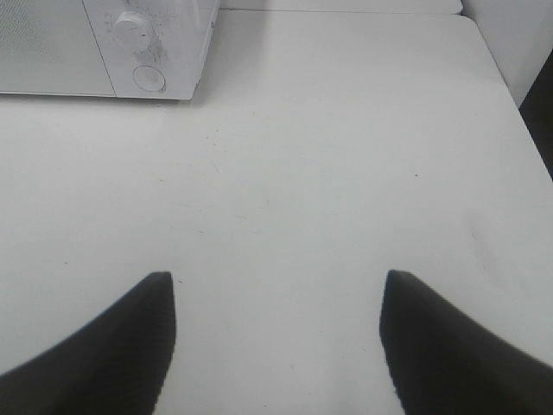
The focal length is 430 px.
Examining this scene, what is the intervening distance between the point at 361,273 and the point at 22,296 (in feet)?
0.978

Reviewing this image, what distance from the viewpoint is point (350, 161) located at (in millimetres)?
487

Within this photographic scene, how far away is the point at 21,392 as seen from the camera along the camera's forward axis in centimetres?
6.4

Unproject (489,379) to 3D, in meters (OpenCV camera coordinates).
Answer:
(0.034, 0.030, 0.069)

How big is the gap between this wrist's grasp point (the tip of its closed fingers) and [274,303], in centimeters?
26.4

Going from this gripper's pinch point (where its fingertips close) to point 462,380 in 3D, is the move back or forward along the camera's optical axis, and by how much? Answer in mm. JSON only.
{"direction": "back", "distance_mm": 45}

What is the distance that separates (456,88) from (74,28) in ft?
1.529

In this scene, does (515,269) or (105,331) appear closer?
(105,331)

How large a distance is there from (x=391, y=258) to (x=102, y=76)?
378 mm

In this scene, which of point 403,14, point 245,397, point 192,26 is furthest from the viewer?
point 403,14

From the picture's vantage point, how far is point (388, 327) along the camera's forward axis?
11.5 centimetres

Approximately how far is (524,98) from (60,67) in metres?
0.582

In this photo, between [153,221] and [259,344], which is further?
[153,221]

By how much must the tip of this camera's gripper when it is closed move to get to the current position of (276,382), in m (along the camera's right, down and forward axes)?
(0.000, 0.116, 0.214)

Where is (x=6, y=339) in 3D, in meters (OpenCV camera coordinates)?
(-0.219, 0.120, 0.354)

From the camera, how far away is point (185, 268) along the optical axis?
0.397 meters

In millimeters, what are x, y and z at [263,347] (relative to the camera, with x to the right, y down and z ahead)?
(-11, 126, 351)

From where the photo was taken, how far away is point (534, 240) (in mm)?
421

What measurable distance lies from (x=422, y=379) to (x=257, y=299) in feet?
0.959

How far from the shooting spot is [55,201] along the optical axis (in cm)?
44.6

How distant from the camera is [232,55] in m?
0.617

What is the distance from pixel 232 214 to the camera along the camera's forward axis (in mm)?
436

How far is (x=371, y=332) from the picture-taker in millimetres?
360

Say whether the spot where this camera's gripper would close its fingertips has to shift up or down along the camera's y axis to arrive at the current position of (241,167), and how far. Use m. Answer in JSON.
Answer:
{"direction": "up", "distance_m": 0.058}

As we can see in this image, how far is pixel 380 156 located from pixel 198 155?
20.7cm

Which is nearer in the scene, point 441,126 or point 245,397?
point 245,397

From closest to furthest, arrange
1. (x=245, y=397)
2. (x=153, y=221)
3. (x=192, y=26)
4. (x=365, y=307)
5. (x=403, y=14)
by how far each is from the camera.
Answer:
(x=245, y=397)
(x=365, y=307)
(x=153, y=221)
(x=192, y=26)
(x=403, y=14)
